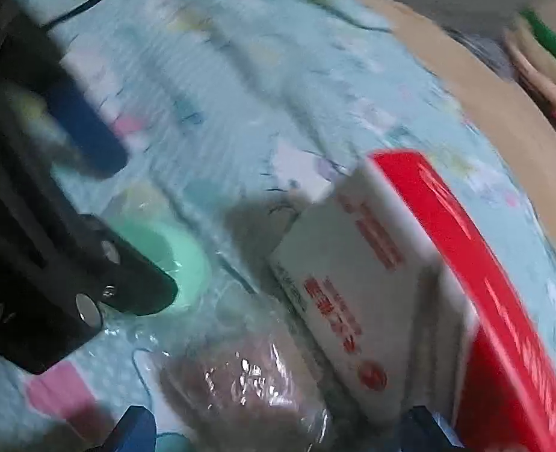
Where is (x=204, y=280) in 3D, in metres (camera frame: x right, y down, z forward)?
(-0.034, 0.024, 0.168)

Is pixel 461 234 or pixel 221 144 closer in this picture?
pixel 461 234

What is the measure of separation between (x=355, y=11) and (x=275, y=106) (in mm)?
366

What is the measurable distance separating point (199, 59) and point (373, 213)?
8.37 inches

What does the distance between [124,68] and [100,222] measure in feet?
0.589

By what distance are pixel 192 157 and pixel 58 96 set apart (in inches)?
3.54

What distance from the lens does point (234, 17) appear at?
32.6cm

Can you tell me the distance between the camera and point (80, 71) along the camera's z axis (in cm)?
20.9

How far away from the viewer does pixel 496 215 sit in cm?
39.7

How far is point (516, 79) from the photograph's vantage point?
143.0 centimetres

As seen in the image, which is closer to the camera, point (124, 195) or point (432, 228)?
point (432, 228)

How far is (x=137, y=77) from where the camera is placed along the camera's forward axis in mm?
229

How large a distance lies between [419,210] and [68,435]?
15.8 cm

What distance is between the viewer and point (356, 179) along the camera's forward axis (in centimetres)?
14.2

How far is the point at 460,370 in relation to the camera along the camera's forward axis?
0.122 meters

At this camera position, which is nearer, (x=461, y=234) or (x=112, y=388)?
(x=112, y=388)

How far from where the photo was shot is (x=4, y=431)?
0.096m

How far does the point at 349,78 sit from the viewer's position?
38.3 centimetres

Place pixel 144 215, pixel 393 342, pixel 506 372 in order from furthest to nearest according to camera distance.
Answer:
pixel 144 215, pixel 393 342, pixel 506 372

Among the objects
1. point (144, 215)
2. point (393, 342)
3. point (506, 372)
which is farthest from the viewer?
point (144, 215)

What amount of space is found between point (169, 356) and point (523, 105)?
1360 millimetres

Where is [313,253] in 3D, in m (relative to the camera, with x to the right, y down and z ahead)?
(0.016, 0.012, 0.162)

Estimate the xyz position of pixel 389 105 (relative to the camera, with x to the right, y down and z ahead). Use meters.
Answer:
(0.123, -0.141, 0.395)
